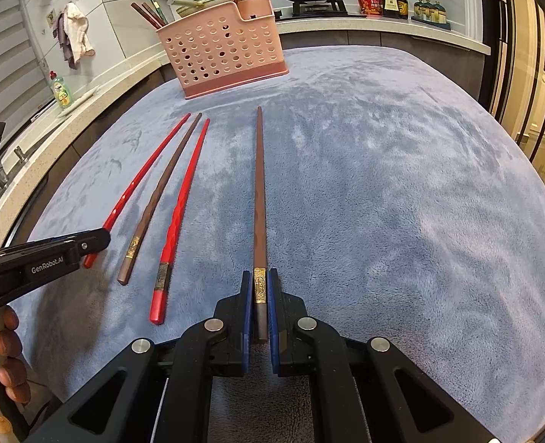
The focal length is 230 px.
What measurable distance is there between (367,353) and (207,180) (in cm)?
16.7

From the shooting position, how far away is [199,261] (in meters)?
0.139

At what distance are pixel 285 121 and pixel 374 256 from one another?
0.163 metres

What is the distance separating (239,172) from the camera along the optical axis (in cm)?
18.5

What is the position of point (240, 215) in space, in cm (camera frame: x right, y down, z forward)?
(-2.1, -0.4, 15.6)

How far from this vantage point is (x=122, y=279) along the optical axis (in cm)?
13.6

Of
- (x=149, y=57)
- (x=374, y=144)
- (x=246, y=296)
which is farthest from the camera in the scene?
(x=149, y=57)

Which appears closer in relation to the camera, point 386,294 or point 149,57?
point 386,294

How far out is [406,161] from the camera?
0.154m

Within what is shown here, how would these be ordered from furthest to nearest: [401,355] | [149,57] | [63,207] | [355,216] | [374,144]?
[149,57], [63,207], [374,144], [355,216], [401,355]

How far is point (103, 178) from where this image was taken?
0.248 meters

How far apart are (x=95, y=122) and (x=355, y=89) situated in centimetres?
57.9

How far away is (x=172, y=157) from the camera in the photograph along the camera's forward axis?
22.3cm

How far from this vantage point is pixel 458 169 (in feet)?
0.456

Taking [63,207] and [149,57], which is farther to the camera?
[149,57]

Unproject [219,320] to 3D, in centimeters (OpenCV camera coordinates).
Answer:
(-1.8, 3.4, 7.5)

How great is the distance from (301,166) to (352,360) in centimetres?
13.9

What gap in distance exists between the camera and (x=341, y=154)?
0.171 meters

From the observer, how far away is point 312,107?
0.230m

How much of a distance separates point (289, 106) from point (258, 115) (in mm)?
37

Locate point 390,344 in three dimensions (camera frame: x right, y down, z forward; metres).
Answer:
(0.039, 0.040, 0.063)

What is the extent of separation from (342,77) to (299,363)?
34.0 cm

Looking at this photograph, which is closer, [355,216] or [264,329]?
[264,329]
